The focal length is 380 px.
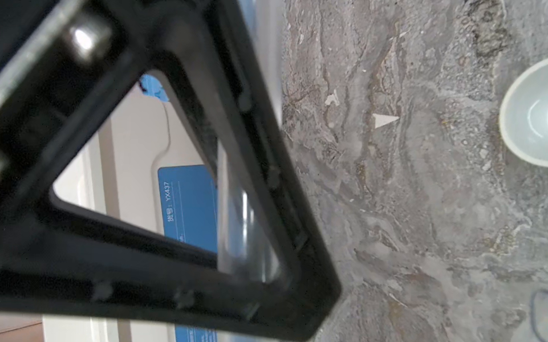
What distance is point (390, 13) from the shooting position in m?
0.275

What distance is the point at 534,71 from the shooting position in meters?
0.183

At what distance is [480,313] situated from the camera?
238 millimetres

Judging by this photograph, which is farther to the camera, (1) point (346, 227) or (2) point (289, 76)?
(2) point (289, 76)

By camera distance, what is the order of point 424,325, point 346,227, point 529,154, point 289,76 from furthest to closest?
point 289,76, point 346,227, point 424,325, point 529,154

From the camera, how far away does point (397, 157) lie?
274mm

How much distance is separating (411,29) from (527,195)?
0.119m

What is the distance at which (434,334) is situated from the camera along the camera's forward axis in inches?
10.23

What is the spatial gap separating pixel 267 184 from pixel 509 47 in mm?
211

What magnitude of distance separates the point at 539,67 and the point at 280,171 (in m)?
0.166

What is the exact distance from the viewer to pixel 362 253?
11.76 inches

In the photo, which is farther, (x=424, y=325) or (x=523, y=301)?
(x=424, y=325)

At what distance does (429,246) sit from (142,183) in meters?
0.207

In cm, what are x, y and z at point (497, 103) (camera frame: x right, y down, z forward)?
(12.5, -3.5, 22.9)

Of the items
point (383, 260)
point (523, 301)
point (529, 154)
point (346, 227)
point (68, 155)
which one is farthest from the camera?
point (346, 227)

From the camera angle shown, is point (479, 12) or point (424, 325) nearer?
point (479, 12)

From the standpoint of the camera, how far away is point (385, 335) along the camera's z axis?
11.29 inches

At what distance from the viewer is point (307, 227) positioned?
73mm

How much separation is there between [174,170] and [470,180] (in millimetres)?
209

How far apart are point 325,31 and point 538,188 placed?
7.11 inches

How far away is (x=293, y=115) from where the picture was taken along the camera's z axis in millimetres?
346

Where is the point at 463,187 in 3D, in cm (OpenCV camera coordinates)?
(11.5, 1.1, 24.3)

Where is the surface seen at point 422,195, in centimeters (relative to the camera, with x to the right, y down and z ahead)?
(9.7, 1.6, 26.2)
